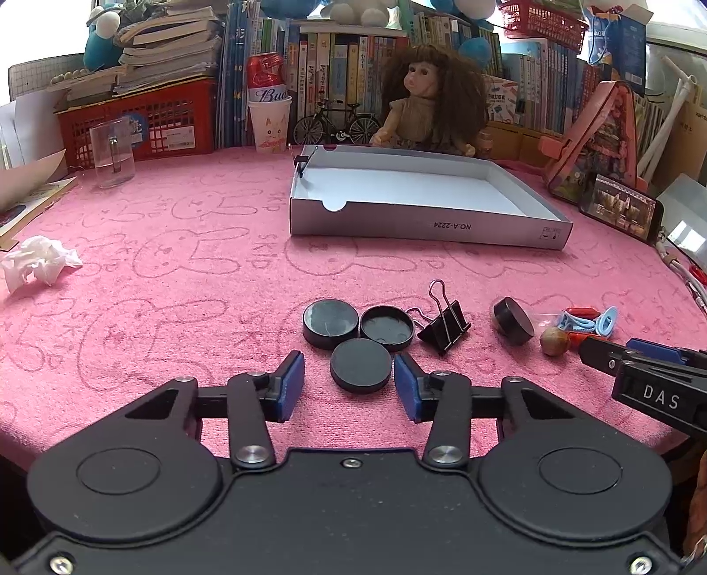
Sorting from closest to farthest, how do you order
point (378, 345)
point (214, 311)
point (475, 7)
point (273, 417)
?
point (273, 417) → point (378, 345) → point (214, 311) → point (475, 7)

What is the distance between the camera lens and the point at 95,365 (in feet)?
0.50

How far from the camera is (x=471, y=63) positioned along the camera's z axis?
0.45 meters

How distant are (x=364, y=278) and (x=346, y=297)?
0.03m

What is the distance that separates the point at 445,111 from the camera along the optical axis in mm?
480

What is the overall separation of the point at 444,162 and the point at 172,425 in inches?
19.89

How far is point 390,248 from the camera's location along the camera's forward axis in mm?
285

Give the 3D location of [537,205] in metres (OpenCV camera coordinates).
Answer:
(0.239, -0.095, 0.370)

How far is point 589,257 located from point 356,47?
21.58 inches

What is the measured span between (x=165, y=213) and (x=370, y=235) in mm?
230

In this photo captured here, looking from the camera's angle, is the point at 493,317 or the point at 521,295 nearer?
the point at 493,317

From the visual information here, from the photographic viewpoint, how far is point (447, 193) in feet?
1.38

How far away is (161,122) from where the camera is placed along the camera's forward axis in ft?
1.66

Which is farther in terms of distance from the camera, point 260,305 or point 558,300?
point 558,300

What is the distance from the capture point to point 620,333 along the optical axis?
0.688ft

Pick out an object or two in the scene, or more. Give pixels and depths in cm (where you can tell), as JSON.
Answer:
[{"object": "red basket", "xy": [137, 119], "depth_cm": 49.1}, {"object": "clear cup", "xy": [111, 151]}, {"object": "white box tray", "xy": [424, 228], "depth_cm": 29.4}, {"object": "brown nut", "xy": [553, 342], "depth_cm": 18.5}, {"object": "crumpled tissue", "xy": [38, 265]}, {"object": "black binder clip", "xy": [442, 326], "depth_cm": 19.2}]

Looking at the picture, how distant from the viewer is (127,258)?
24.7 cm

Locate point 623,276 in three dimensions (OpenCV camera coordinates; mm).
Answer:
(319, -3, 290)
